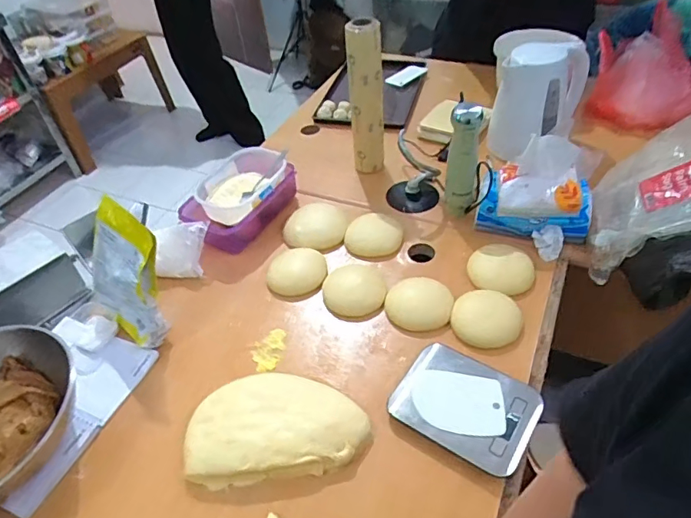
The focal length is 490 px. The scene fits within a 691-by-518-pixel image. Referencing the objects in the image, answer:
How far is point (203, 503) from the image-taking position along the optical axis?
59.4 centimetres

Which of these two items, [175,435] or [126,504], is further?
[175,435]

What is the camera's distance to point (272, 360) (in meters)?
0.731

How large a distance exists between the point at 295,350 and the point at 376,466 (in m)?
0.212

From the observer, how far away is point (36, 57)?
193.5 centimetres

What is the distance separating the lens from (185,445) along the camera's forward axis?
62.3 cm

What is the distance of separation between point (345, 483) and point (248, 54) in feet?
8.205

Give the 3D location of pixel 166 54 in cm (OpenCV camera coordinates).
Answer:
(-88.0, -100.7, 238.4)

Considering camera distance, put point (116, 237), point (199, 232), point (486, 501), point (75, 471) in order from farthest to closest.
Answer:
1. point (199, 232)
2. point (116, 237)
3. point (75, 471)
4. point (486, 501)

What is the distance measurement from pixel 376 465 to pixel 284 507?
0.398 ft

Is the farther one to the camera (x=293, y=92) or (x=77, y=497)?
(x=293, y=92)

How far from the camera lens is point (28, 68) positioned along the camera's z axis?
1919mm

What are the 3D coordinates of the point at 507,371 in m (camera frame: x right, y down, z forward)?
(0.224, 0.155, 0.681)

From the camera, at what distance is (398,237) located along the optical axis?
34.62 inches

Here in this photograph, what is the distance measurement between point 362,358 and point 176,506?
30.8 centimetres

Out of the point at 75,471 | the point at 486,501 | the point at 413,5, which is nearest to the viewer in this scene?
the point at 486,501

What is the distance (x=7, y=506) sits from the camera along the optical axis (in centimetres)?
59.3

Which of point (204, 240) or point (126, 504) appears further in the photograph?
point (204, 240)

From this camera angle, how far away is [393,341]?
0.740 m

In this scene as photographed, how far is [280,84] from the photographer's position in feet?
8.488

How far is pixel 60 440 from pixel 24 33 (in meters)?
2.140

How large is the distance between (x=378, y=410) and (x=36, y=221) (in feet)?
6.593

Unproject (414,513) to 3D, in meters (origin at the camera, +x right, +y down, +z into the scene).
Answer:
(0.080, 0.297, 0.575)
